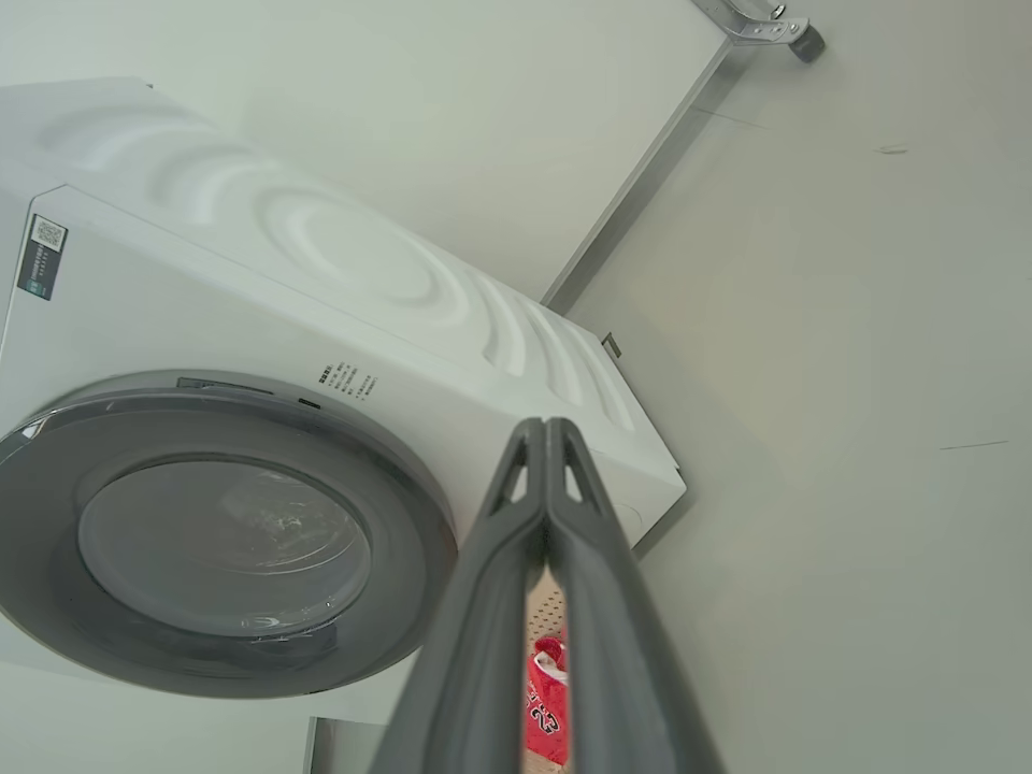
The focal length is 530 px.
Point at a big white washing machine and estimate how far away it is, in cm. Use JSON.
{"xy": [195, 385], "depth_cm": 41.3}
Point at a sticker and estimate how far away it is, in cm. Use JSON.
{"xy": [46, 240], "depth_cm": 35.8}
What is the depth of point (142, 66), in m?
0.72
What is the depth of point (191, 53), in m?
0.72
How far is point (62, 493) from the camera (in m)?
0.46
